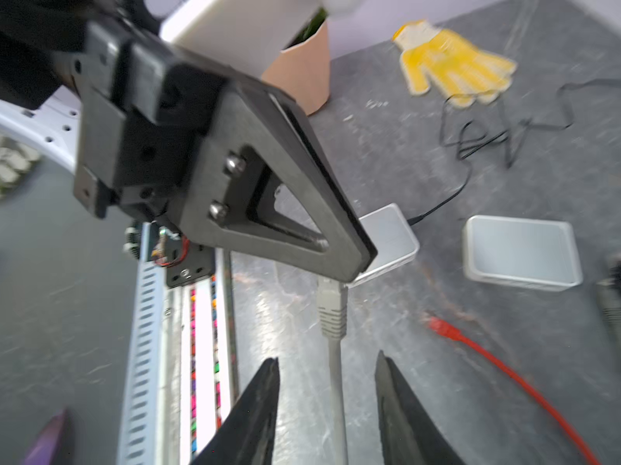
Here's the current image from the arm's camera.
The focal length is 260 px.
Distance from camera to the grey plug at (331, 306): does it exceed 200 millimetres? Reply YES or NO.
NO

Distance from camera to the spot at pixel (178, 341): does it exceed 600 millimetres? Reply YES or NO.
NO

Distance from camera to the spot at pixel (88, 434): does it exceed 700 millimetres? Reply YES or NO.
NO

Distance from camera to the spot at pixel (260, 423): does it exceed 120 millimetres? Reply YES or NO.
NO

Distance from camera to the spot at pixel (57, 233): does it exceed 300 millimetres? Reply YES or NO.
YES

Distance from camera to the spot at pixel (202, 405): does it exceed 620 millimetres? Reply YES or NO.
NO

